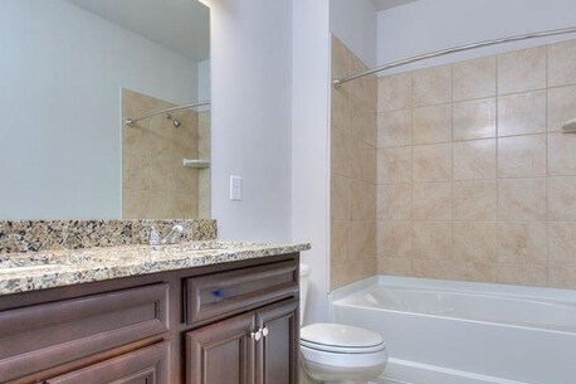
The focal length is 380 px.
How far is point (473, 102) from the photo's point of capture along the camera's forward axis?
2655 mm

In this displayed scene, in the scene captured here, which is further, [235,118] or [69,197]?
[235,118]

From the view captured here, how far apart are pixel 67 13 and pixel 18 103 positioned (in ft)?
1.21

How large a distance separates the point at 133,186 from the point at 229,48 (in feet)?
2.86

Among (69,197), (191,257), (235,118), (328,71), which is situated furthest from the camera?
(328,71)

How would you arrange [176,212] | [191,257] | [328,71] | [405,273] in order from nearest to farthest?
1. [191,257]
2. [176,212]
3. [328,71]
4. [405,273]

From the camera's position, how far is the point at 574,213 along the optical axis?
2.29 meters

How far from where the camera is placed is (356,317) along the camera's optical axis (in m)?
2.18

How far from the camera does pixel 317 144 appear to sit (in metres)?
2.32

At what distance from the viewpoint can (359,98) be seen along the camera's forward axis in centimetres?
270

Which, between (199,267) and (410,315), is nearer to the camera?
(199,267)

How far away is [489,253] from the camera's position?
2.52 meters

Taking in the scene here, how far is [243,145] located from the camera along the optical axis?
2002mm

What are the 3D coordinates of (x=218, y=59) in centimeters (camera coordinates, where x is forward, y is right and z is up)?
(187, -33, 62)

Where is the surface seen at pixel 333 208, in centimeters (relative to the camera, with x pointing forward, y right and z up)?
(230, 28, -10)

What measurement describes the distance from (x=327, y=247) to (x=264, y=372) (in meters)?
1.07

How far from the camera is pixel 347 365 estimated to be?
163 cm

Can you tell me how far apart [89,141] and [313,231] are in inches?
51.9

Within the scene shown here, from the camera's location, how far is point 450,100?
108 inches

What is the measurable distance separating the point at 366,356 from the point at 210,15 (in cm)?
172

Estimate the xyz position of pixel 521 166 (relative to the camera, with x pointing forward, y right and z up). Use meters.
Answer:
(2.47, 1.54, 0.16)

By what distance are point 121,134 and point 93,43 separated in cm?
32

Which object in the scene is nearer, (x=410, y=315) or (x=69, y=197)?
(x=69, y=197)
